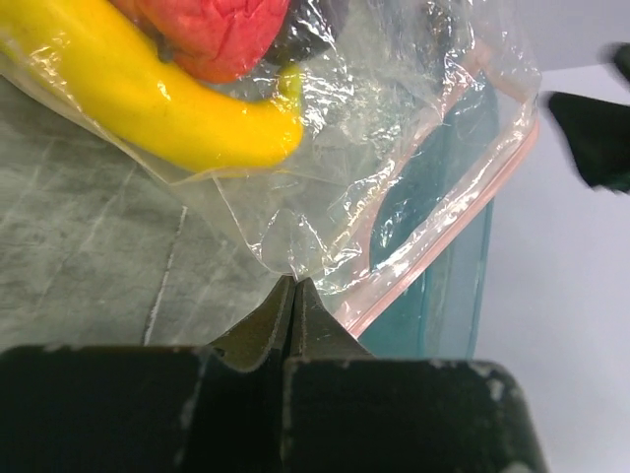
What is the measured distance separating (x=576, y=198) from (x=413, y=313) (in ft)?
1.779

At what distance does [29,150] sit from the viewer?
0.137 metres

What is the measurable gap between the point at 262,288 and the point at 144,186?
10.6 cm

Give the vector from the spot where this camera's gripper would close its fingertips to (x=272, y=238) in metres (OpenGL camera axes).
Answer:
(-0.021, 0.018, -0.106)

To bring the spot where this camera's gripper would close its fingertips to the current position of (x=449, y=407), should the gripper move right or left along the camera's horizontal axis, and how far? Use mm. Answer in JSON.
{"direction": "right", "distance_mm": 17}

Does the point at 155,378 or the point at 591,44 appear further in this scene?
the point at 591,44

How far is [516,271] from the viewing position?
2.281ft

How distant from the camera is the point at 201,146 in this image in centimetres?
16.2

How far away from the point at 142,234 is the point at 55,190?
41 mm

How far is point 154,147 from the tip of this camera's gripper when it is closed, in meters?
0.079

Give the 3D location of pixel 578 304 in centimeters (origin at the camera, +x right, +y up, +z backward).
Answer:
(44.2, -10.8, -63.6)

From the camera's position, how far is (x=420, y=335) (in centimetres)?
30.2

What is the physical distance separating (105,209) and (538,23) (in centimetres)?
76.9

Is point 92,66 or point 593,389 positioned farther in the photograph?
point 593,389

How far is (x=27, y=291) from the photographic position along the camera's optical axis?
140 millimetres

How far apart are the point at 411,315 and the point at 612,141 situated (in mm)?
202

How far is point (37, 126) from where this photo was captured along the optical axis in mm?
138

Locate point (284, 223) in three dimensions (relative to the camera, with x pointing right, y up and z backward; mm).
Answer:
(-20, 11, -264)

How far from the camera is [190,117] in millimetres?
152

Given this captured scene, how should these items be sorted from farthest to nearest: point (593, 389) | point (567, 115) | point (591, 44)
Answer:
1. point (591, 44)
2. point (593, 389)
3. point (567, 115)

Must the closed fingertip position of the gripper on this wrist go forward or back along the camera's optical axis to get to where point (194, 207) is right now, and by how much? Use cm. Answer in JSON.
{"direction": "forward", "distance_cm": 5.2}

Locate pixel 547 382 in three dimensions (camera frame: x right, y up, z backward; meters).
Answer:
(0.389, -0.238, -0.632)

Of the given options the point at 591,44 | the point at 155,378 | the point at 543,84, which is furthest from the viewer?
the point at 543,84

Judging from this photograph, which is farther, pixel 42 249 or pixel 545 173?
pixel 545 173

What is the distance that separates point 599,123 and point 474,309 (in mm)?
276

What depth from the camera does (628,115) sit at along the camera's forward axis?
0.293 metres

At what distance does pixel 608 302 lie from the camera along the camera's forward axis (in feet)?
2.020
